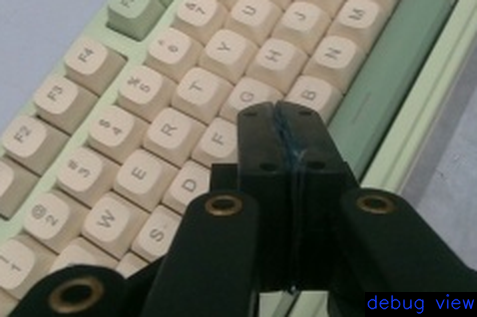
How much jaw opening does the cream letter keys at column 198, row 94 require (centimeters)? about 1.6 cm
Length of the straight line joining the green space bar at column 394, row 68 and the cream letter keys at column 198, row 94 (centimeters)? about 6.9 cm
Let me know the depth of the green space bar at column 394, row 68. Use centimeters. about 14.9 cm
